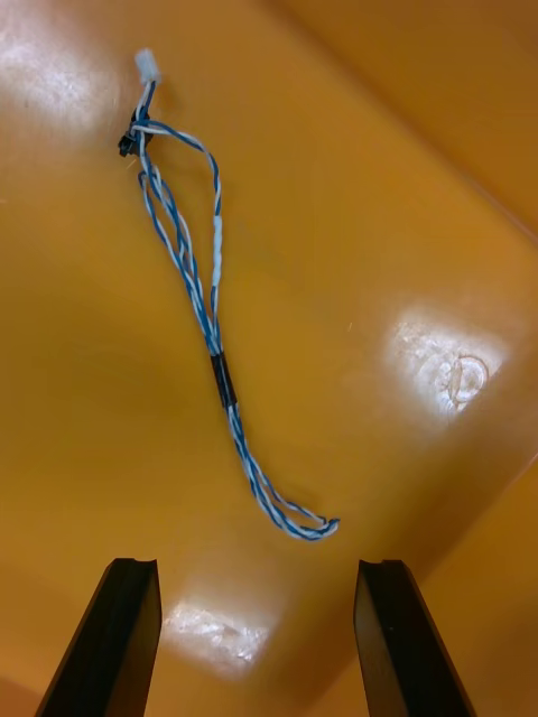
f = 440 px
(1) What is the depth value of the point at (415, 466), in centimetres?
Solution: Approximately 18 cm
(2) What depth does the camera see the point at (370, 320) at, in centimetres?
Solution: Approximately 16 cm
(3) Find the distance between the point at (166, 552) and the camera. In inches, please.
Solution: Approximately 7 in
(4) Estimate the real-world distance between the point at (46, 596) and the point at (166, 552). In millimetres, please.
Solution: Approximately 51 mm
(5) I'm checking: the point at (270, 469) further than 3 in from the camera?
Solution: Yep
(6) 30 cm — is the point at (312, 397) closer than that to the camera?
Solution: Yep
